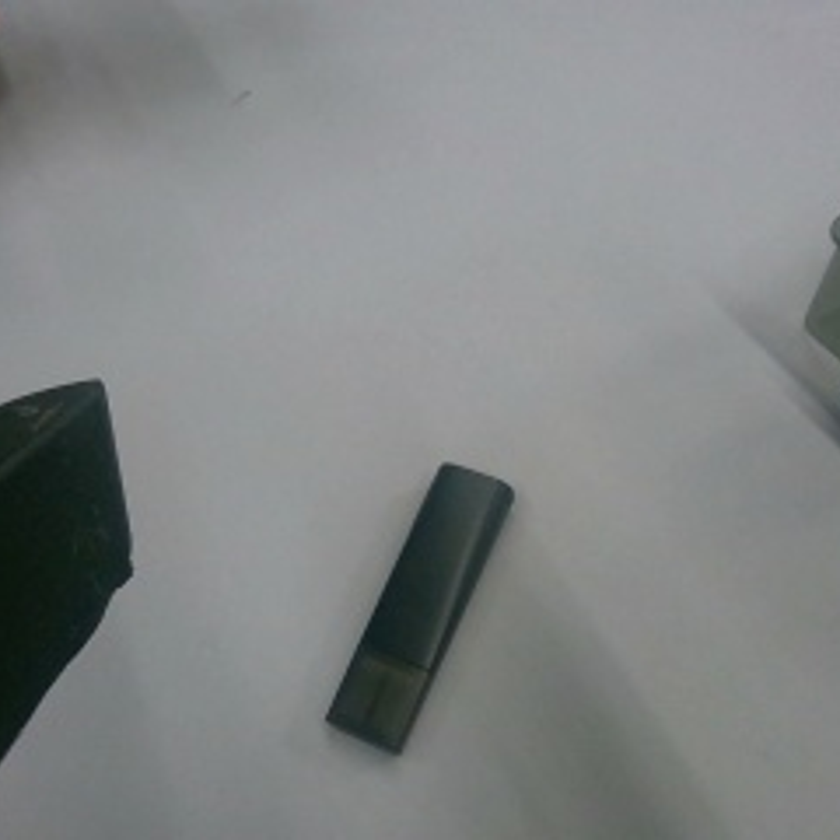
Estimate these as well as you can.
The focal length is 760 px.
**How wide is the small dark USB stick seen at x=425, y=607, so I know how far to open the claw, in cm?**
1.7 centimeters.

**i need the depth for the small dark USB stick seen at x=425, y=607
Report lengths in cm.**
15.8 centimeters.

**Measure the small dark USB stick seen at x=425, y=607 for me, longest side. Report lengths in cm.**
6.0 centimeters.

